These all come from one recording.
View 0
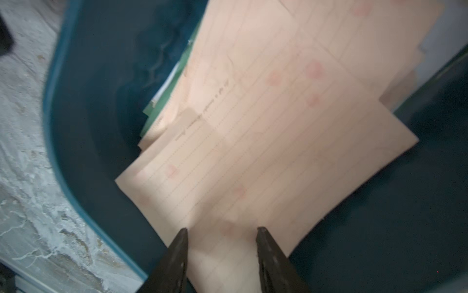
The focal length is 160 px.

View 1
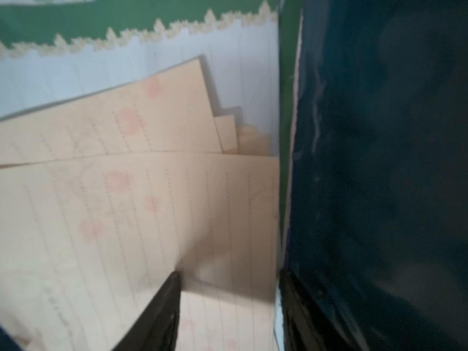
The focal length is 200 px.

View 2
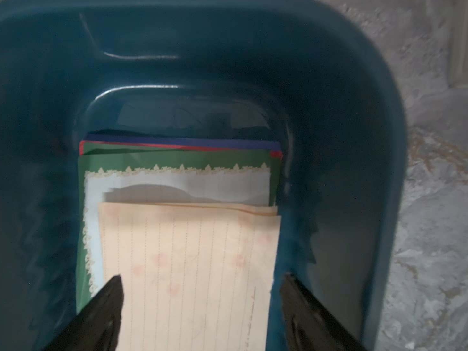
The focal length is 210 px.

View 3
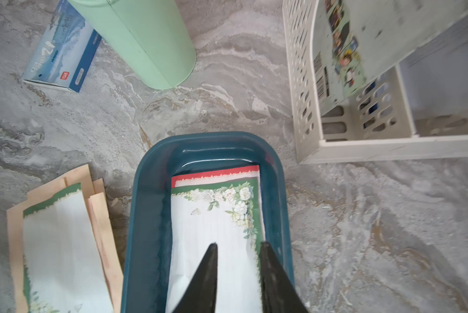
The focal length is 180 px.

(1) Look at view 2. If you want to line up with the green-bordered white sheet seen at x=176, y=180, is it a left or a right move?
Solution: left
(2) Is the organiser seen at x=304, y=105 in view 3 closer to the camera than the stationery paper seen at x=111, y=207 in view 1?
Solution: No
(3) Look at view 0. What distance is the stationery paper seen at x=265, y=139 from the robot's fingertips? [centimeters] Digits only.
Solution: 6.0
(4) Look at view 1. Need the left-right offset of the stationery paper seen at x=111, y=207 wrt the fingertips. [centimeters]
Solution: 5.3 left
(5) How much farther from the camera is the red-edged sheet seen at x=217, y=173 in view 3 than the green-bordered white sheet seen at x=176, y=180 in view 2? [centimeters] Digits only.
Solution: 12.9
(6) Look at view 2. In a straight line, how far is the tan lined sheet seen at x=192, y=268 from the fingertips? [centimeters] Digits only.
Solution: 3.1
